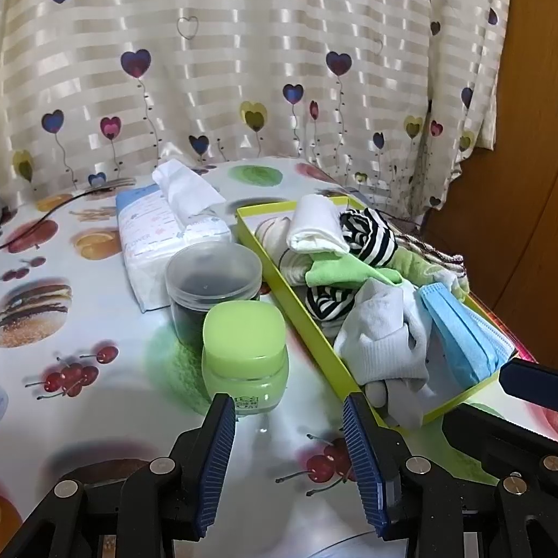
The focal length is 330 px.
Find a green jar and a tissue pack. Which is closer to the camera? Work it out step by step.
Green jar: pixel (245, 355), depth ~ 17.5 cm
Tissue pack: pixel (159, 231), depth ~ 24.2 cm
Compare the depths: 17.5 < 24.2
Closer: green jar
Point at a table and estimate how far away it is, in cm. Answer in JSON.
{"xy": [19, 425], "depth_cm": 17.6}
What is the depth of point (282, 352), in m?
0.183
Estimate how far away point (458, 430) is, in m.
0.106
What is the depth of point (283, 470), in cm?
18.8
